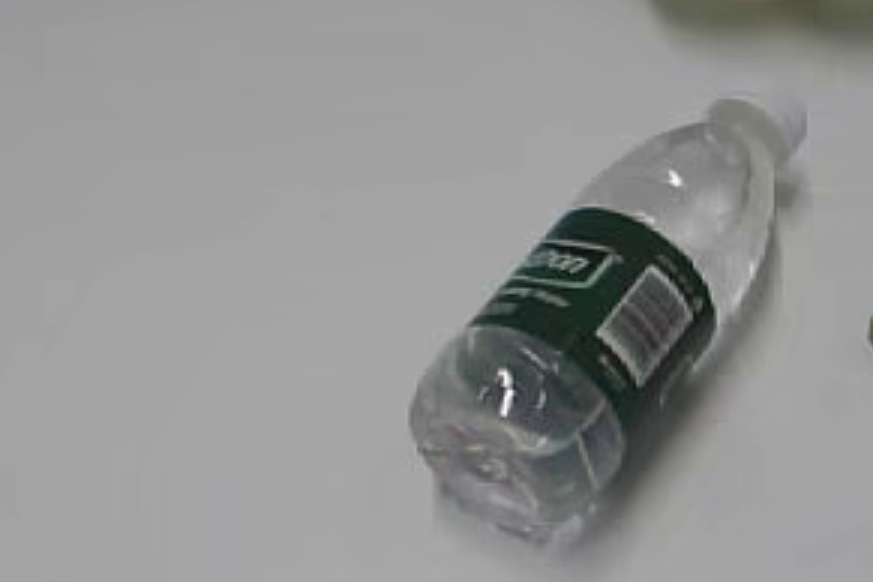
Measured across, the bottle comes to 5.6 centimeters.
